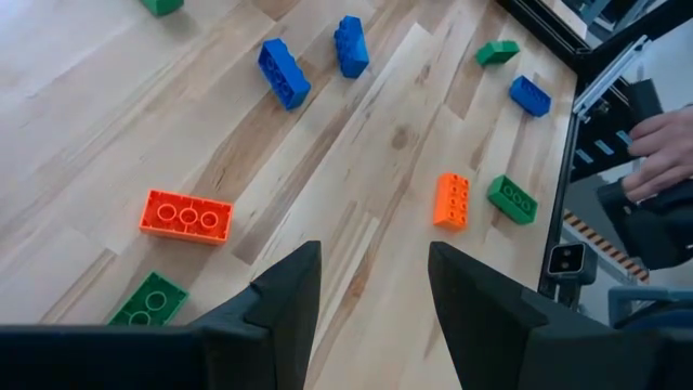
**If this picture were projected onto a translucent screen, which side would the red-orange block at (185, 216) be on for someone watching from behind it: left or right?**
Right.

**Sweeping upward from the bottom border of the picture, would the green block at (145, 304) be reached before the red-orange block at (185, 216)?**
Yes.

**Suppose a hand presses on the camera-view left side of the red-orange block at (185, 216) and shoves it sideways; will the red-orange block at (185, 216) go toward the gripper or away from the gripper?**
Toward the gripper.

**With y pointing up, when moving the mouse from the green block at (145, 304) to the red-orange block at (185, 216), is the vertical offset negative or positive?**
Positive.

